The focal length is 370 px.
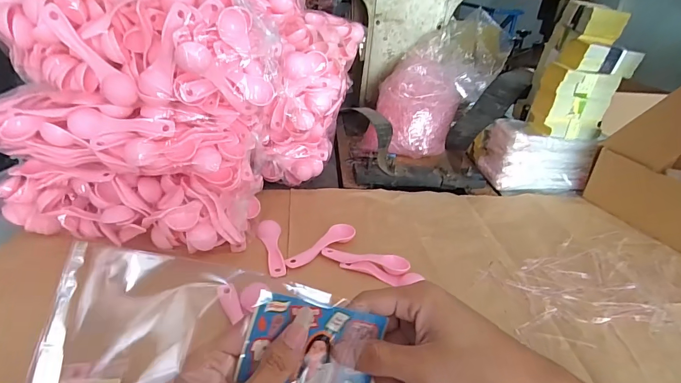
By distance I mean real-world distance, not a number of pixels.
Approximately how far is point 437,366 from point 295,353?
87mm

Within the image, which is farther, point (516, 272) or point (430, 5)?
point (430, 5)

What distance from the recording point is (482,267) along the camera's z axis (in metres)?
0.490

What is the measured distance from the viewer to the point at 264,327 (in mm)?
240

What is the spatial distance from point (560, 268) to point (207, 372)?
46.1 centimetres

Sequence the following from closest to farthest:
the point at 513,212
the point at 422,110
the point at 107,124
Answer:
the point at 107,124 → the point at 513,212 → the point at 422,110

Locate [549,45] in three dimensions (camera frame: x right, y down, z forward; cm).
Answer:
(39.0, -27.3, 69.6)

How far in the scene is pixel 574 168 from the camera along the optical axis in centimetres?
67.7

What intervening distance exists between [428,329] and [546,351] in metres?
0.239

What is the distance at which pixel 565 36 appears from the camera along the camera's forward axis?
652mm

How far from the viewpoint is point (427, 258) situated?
0.503 metres

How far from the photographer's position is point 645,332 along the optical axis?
413 millimetres

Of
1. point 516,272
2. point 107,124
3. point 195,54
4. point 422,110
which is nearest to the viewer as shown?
point 195,54

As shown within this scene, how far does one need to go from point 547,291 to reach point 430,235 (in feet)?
0.530

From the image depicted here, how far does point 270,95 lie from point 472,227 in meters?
0.354

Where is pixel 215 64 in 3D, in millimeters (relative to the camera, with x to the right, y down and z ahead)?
(-136, -138, 406)

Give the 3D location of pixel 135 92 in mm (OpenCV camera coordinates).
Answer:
(-229, -111, 417)

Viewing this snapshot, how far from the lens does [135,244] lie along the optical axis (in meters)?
0.476

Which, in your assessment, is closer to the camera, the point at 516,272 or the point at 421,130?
the point at 516,272

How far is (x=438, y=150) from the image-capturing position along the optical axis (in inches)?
29.90

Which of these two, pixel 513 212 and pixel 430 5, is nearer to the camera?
pixel 513 212

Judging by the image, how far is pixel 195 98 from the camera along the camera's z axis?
0.419 meters

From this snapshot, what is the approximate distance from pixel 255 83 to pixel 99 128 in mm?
184
